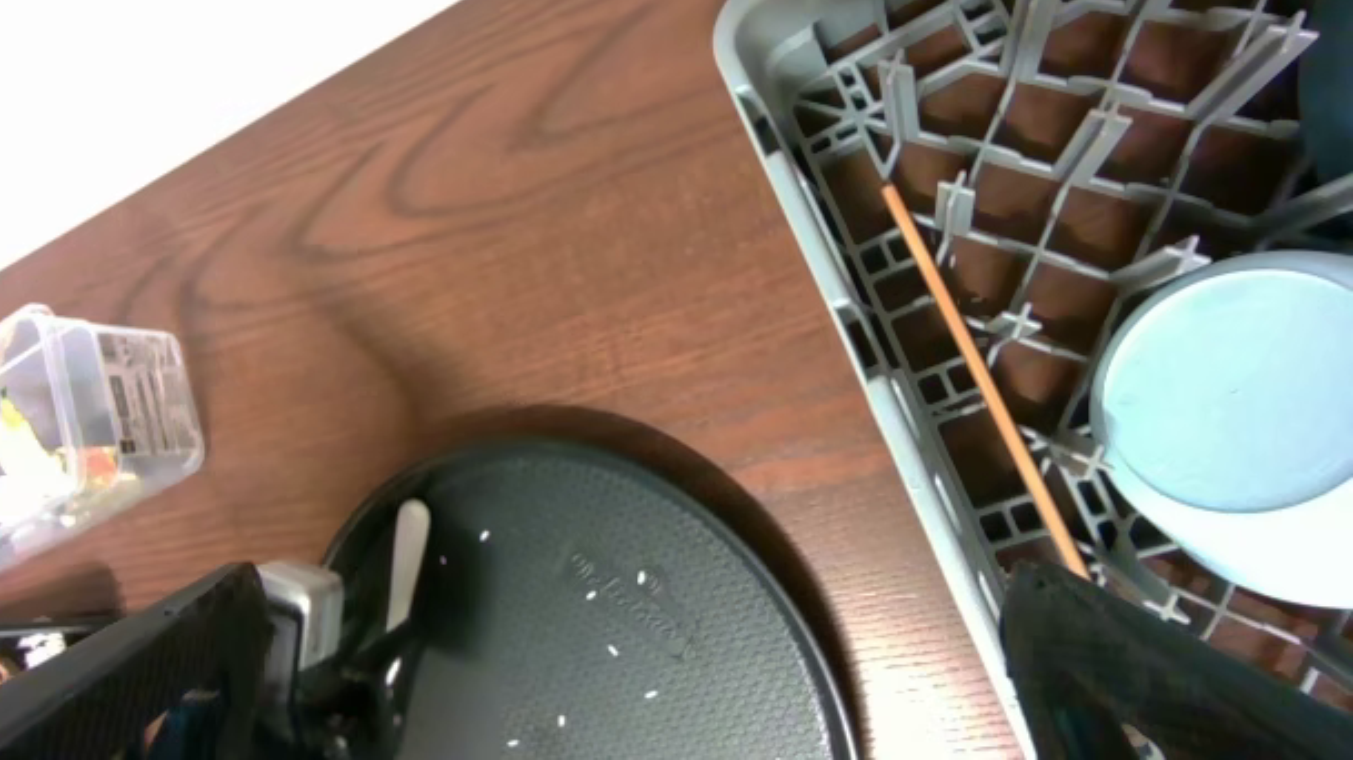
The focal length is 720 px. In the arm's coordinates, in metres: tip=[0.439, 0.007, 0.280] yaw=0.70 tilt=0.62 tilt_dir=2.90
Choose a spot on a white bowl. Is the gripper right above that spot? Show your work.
White bowl: pixel (1223, 390)
Where the gripper would land: (858, 459)
Error right in the picture ≈ 0.122 m
Error up in the picture ≈ 0.033 m
Picture right, in the arm's axes = (cos(yaw), sin(yaw)) = (cos(0.70), sin(0.70)) = (0.765, 0.644)
Picture up, in the arm's axes = (-sin(yaw), cos(yaw)) = (-0.644, 0.765)
Move = error right * picture right + error up * picture up = 0.122 * (0.765, 0.644) + 0.033 * (-0.644, 0.765) = (0.072, 0.104) m
Goal = tip + move = (0.439, 0.007) + (0.072, 0.104) = (0.511, 0.111) m
Distance to move = sqrt(0.072^2 + 0.104^2) = 0.126 m
Lined up (within 0.02 m)? 0.126 >= 0.02, so no
